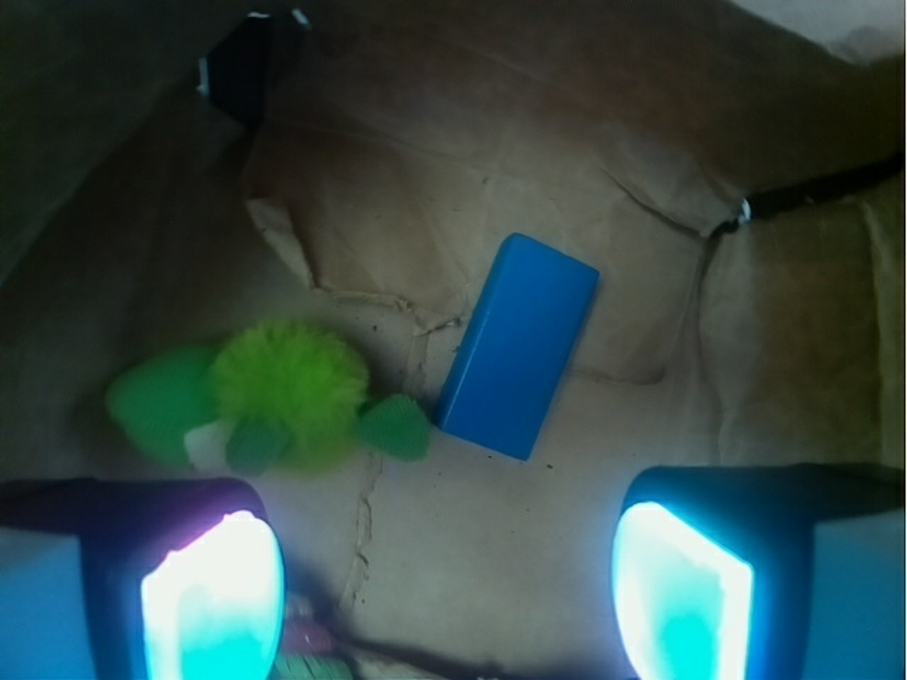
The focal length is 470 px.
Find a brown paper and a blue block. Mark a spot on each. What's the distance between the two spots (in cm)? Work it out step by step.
Brown paper: pixel (567, 140), depth ≈ 15.1 cm
Blue block: pixel (517, 346), depth ≈ 13.6 cm
Gap in the image plane ≈ 7.0 cm
Depth gap = 15.1 - 13.6 = 1.5 cm
Total distance = √(gap in the image plane² + depth gap²) = √(7.0² + 1.5²) = 7.2 cm
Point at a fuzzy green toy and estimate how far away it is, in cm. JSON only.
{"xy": [289, 395], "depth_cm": 11.0}
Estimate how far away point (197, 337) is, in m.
0.140
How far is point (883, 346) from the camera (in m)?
0.099
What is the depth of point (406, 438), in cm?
12.3
